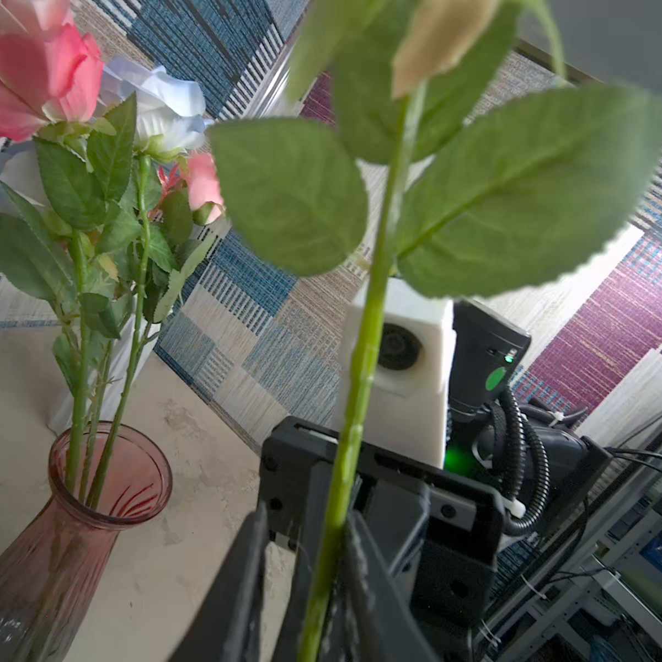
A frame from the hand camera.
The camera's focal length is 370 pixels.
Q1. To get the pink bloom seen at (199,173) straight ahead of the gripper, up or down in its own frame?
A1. Up.

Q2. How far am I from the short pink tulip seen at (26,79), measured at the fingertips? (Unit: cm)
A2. About 23.5 centimetres.

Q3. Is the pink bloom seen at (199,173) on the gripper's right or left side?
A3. Left.

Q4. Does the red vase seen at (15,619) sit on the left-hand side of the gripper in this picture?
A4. Yep.

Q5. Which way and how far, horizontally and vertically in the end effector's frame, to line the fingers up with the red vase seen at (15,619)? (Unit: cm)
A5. 23.4 centimetres left and 24.5 centimetres down.

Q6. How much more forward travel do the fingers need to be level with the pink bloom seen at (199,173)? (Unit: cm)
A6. About 28.3 centimetres.

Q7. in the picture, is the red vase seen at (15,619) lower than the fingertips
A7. Yep.

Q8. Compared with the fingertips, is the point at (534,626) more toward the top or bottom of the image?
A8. Bottom.

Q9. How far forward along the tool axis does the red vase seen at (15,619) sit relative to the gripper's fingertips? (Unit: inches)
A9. About 4.0 inches.

